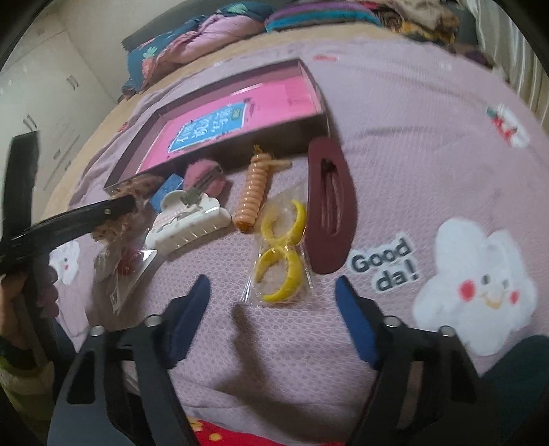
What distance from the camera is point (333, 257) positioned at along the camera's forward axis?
13.5 cm

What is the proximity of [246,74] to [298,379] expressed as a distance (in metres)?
0.421

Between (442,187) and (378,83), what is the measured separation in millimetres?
199

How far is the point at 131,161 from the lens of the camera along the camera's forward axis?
287 millimetres

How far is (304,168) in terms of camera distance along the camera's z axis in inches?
7.11

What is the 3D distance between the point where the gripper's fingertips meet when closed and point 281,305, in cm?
1.7

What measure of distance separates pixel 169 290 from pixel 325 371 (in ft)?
0.448

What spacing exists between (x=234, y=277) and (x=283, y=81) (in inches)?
12.97

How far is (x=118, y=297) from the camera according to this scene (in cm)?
15.6

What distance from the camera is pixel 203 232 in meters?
0.171

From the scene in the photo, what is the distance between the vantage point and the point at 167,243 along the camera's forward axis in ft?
0.540

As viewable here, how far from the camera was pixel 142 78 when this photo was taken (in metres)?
0.902

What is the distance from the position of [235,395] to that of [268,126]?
21.1 centimetres

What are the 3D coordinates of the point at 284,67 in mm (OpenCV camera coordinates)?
(20, -275, 292)

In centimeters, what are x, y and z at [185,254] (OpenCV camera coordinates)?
(-7.6, 2.6, 17.3)

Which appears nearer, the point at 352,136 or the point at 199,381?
the point at 199,381

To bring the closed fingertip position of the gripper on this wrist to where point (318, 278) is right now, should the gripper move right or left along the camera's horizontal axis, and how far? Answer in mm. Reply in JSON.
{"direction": "right", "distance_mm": 29}

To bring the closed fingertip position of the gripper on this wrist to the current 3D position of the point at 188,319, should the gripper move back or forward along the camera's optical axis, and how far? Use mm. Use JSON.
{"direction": "back", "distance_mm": 47}

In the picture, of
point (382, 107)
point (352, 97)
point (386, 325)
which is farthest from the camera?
point (352, 97)

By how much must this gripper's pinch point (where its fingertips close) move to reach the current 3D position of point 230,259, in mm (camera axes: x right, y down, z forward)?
(-34, -10, 30)

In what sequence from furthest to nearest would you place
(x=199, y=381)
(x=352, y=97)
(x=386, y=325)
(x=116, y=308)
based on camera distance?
(x=352, y=97) → (x=116, y=308) → (x=199, y=381) → (x=386, y=325)

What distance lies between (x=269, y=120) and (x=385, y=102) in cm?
14.8

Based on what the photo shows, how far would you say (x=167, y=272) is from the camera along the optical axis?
0.554ft

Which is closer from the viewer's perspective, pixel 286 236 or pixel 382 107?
pixel 286 236

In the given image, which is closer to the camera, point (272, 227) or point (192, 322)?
point (192, 322)

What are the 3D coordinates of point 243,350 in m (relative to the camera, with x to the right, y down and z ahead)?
(-0.019, 0.082, 0.121)

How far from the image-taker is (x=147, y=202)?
207 millimetres
